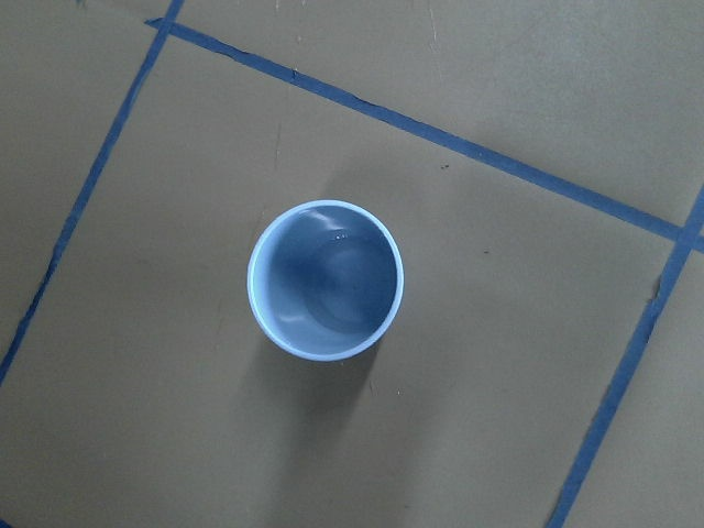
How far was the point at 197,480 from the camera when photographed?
35.8cm

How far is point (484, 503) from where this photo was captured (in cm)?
32.8

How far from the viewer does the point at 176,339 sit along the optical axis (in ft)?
1.208

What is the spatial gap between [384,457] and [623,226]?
8.55 inches

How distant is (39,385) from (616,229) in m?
0.426

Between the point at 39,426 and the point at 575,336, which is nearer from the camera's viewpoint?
the point at 575,336

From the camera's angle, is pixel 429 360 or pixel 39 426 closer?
pixel 429 360

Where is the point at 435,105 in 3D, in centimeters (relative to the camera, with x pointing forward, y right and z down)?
(35.3, 5.7, -10.9)

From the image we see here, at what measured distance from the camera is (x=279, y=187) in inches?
14.40

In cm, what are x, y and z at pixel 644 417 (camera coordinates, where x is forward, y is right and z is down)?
(31.7, 18.2, 9.7)

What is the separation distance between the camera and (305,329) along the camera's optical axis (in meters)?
0.295

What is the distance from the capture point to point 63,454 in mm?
375

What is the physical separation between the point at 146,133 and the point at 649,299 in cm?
37.0

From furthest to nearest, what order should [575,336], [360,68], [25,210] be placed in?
[25,210]
[360,68]
[575,336]

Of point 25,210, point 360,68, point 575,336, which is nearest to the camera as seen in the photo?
point 575,336

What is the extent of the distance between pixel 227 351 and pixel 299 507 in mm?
117

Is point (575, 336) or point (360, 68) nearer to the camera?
point (575, 336)

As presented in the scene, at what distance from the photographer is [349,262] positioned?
0.346 meters

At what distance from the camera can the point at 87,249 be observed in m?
0.385

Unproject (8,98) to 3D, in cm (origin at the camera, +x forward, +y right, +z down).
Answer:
(40.6, -27.7, -13.2)

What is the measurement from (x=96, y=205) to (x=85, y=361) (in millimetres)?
118

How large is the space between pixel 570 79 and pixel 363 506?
0.317 m

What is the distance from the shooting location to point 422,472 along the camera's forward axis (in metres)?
0.335
